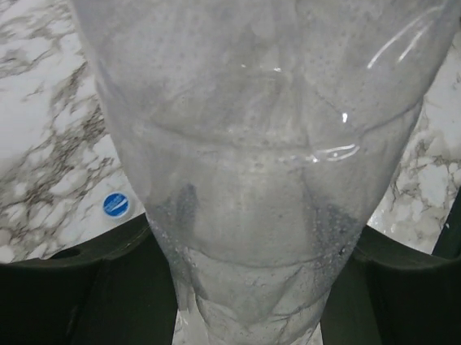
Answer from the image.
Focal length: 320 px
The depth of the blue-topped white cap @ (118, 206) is 321 mm.
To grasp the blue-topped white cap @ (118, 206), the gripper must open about 28 mm.
